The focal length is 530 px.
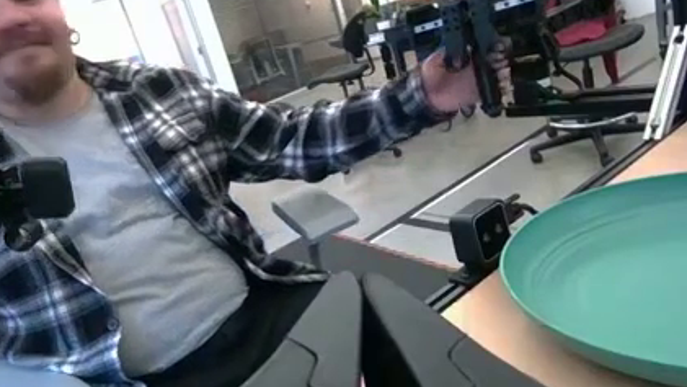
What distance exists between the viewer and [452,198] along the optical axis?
3.055 m

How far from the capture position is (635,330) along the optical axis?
0.356 m

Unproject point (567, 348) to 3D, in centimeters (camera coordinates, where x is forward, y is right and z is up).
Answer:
(35.5, 14.6, -10.2)

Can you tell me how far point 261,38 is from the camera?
440.5 centimetres

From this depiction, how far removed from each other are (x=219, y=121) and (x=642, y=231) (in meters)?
0.487

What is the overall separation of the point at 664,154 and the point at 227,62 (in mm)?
4071

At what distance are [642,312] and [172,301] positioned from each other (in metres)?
0.464

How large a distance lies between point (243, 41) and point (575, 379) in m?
4.367

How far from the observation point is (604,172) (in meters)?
0.621

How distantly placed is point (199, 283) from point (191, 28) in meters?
4.010

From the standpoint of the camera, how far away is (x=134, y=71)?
64.2 centimetres

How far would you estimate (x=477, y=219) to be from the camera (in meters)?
0.476

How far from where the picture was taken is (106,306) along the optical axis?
21.94 inches

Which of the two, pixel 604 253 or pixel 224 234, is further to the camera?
pixel 224 234

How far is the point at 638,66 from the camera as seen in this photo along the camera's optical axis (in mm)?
3683

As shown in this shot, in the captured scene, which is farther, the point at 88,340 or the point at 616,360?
the point at 88,340

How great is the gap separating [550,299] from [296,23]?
4366 millimetres

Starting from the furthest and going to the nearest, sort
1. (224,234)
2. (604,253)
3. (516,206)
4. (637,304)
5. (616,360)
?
1. (224,234)
2. (516,206)
3. (604,253)
4. (637,304)
5. (616,360)

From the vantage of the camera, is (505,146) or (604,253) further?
(505,146)

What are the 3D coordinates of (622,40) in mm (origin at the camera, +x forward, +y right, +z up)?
(3061, 1522, 838)

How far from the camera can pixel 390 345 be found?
0.076m

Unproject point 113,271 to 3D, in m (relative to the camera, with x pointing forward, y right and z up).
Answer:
(0.572, -0.258, -0.088)

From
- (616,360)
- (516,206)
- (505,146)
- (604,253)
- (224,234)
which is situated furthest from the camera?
(505,146)
